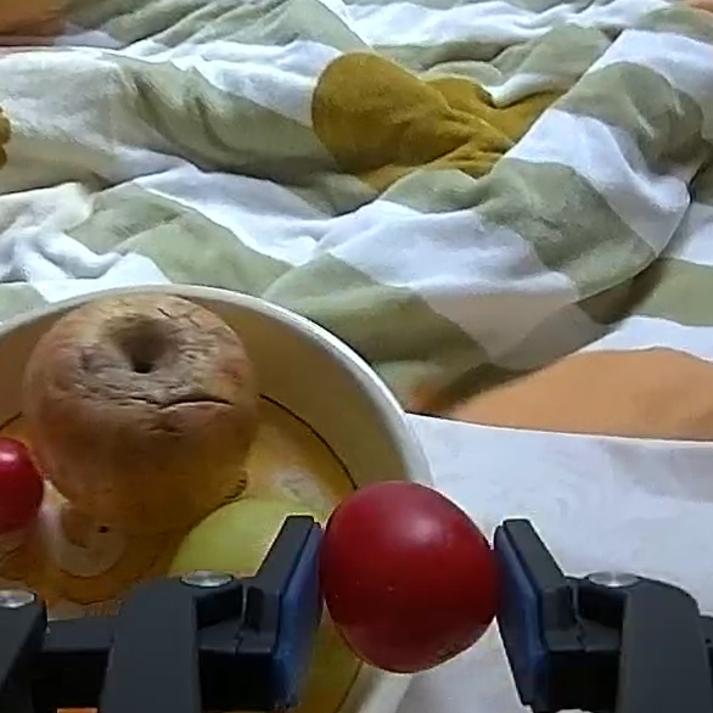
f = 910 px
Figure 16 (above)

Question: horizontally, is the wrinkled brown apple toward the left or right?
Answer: Left

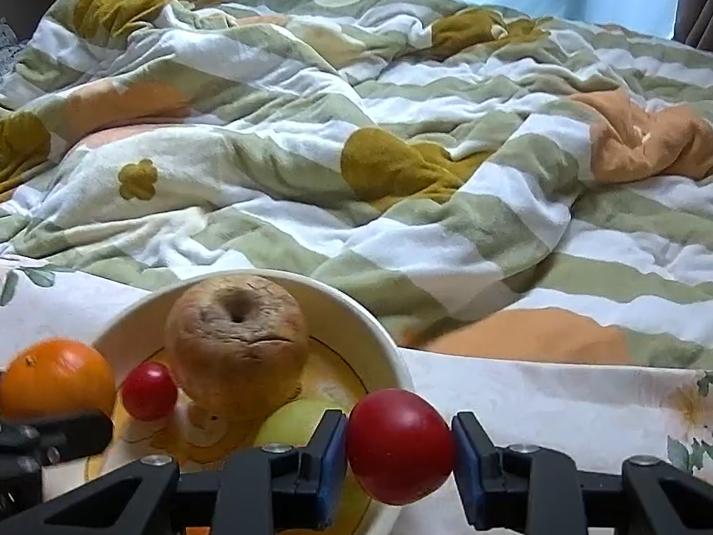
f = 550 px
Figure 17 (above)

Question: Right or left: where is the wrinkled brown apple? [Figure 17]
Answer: Left

